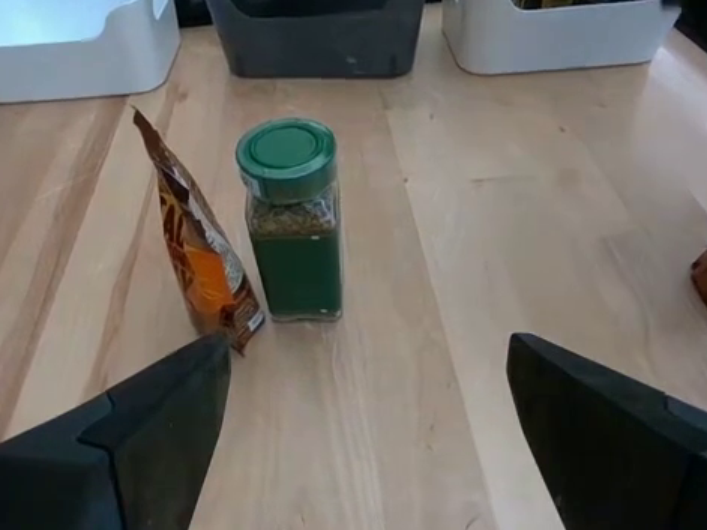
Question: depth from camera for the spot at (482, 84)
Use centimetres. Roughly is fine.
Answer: 44

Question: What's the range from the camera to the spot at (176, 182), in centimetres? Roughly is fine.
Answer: 18

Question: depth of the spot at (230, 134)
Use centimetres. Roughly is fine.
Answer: 40

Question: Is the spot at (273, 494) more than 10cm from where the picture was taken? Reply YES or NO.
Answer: YES

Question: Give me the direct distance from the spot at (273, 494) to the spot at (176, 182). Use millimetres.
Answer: 144

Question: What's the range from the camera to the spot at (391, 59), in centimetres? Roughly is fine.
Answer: 44

